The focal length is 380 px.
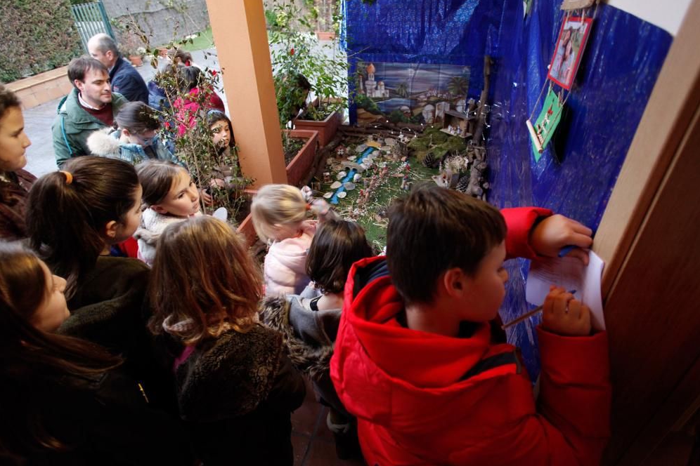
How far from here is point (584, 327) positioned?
0.91m

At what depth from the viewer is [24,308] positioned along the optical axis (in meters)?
1.02

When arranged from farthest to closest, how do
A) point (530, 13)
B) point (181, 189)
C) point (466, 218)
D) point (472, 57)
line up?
point (472, 57) → point (530, 13) → point (181, 189) → point (466, 218)

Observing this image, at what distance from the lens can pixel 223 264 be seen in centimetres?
132

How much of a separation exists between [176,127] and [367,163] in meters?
2.64

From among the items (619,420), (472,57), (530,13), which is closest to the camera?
(619,420)

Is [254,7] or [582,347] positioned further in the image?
[254,7]

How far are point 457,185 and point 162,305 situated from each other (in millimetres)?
3615

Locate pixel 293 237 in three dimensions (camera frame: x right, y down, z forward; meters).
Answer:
(-0.35, 0.03, 2.35)

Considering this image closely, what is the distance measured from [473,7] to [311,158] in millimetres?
2945

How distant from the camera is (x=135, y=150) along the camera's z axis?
9.37ft

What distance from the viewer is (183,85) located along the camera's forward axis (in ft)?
11.9

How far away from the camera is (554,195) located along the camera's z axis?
4.91 feet

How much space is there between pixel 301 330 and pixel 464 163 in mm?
3575

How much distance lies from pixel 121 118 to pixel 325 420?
2551mm

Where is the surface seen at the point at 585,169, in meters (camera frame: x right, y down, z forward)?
(0.71, -0.19, 1.15)

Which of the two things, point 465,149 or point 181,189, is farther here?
point 465,149

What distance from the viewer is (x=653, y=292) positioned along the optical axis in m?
0.85

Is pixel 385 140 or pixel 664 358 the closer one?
pixel 664 358

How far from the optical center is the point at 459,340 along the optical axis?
89cm

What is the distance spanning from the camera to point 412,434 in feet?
3.07

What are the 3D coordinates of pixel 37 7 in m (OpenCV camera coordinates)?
(-6.55, -4.74, 7.94)

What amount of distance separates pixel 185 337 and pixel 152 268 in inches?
11.3
